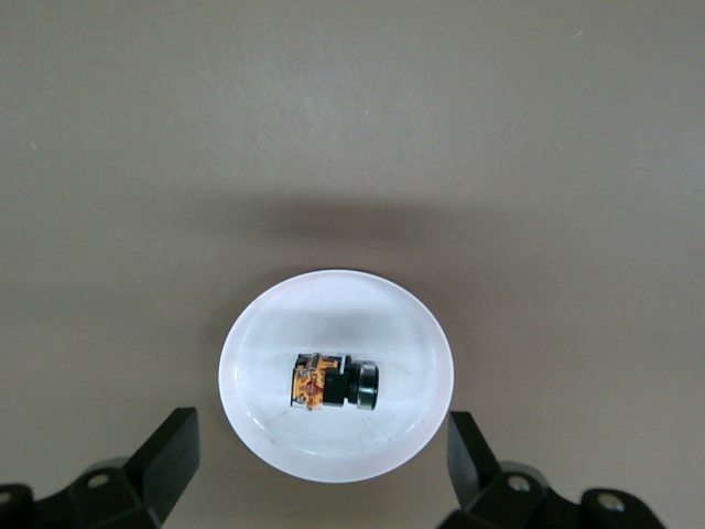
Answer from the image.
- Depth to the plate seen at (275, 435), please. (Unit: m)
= 0.365
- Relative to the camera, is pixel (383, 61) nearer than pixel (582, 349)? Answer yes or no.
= yes
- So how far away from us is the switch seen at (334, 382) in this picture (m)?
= 0.329
